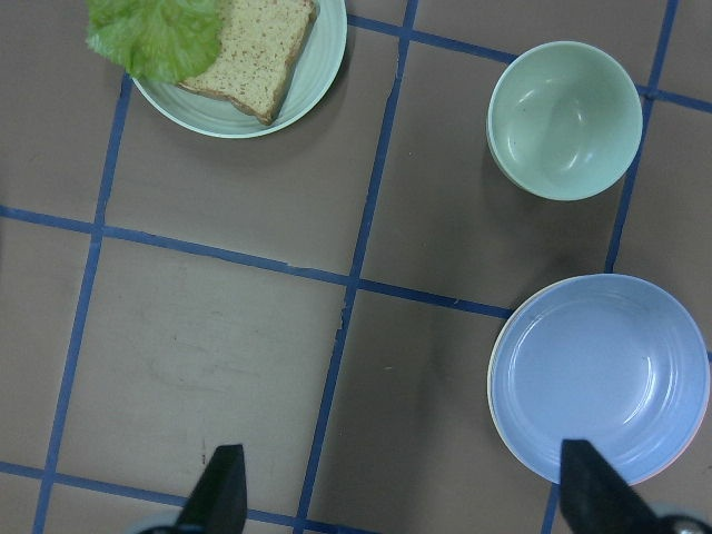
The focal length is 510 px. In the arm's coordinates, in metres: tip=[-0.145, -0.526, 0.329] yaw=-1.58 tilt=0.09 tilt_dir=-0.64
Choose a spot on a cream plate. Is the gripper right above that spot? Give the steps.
Cream plate: pixel (204, 116)
Where the gripper would land: (354, 316)
Gap right in the image ≈ -0.136 m
Gap up in the image ≈ 0.187 m
Image right, in the arm's axes = (cos(yaw), sin(yaw)) = (cos(-1.58), sin(-1.58)) = (-0.009, -1.000)
Image up, in the arm's axes = (-sin(yaw), cos(yaw)) = (1.000, -0.009)
Move = gap right × image right + gap up × image up = -0.136 × (-0.009, -1.000) + 0.187 × (1.000, -0.009) = (0.188, 0.134) m
New position = tip + move = (-0.145, -0.526) + (0.188, 0.134) = (0.043, -0.392) m
Length of the move = √(0.188² + 0.134²) = 0.231 m
Lined up (within 0.02 m)? 0.231 ≥ 0.02, so no
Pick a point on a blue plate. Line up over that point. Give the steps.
Blue plate: pixel (599, 362)
Where the gripper would land: (354, 316)
Gap right in the image ≈ 0.236 m
Gap up in the image ≈ -0.048 m
Image right, in the arm's axes = (cos(yaw), sin(yaw)) = (cos(-1.58), sin(-1.58)) = (-0.009, -1.000)
Image up, in the arm's axes = (-sin(yaw), cos(yaw)) = (1.000, -0.009)
Move = gap right × image right + gap up × image up = 0.236 × (-0.009, -1.000) + (-0.048) × (1.000, -0.009) = (-0.050, -0.236) m
New position = tip + move = (-0.145, -0.526) + (-0.050, -0.236) = (-0.195, -0.762) m
Length of the move = √((-0.050)² + (-0.236)²) = 0.241 m
Lined up to begin with (within 0.02 m)? 0.241 ≥ 0.02, so no
